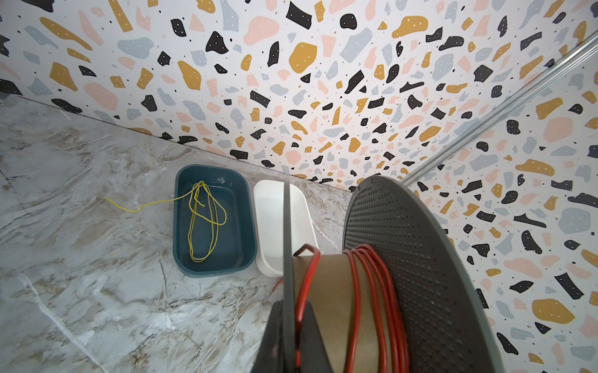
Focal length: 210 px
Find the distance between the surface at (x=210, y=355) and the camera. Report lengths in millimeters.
roughly 383 mm
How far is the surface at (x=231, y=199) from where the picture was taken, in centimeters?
roughly 56 cm
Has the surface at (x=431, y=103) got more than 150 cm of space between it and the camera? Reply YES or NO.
NO
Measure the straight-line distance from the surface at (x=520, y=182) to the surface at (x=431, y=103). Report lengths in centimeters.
roughly 33 cm
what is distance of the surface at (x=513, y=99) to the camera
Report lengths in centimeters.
roughly 62 cm
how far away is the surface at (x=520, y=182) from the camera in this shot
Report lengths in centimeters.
roughly 61 cm
